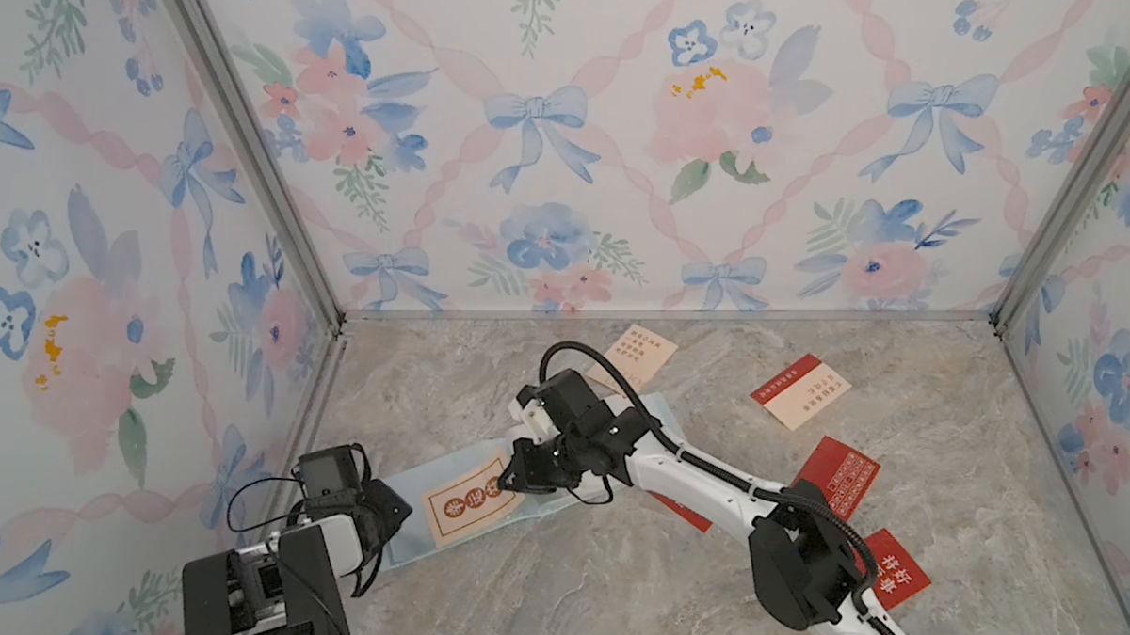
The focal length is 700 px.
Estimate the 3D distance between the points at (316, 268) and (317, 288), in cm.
3.4
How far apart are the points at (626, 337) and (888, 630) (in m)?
0.663
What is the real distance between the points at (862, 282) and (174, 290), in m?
1.023
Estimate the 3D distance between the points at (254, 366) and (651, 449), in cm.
63.6
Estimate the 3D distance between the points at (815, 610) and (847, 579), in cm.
4.8
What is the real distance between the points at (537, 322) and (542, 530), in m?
0.403
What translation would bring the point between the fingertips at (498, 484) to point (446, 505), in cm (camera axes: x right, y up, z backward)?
-7.4, -3.0, -0.5
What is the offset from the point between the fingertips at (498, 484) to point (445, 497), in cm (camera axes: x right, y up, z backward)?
-7.7, -1.9, -1.3
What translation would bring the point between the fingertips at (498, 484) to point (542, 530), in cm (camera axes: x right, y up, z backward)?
6.3, -6.1, 1.1
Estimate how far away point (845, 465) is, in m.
1.038
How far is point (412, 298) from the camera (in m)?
1.238
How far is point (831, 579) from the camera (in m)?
0.688
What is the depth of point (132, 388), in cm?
75.6
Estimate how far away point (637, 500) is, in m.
1.006
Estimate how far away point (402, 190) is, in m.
1.072
